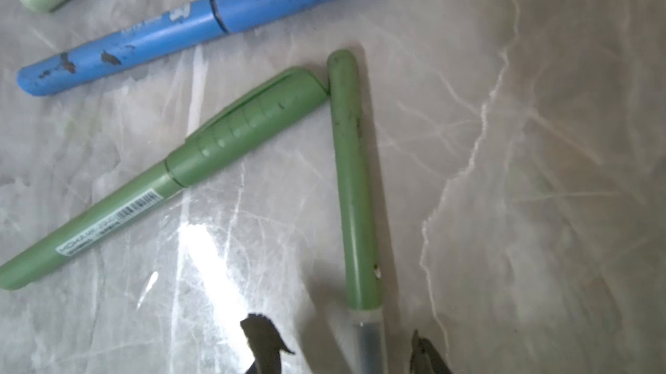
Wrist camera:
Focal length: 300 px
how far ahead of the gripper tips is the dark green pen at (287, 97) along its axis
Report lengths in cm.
3.8 cm
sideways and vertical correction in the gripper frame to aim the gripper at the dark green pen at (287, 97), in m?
left: 0.017 m, up: 0.068 m
